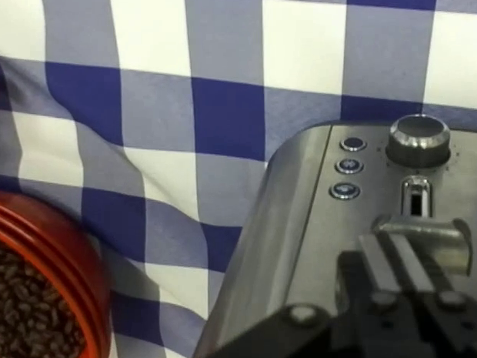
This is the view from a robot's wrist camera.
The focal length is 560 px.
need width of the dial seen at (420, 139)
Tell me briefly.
0.024 m

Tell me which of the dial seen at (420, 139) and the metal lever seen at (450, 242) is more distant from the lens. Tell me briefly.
The dial is the more distant one.

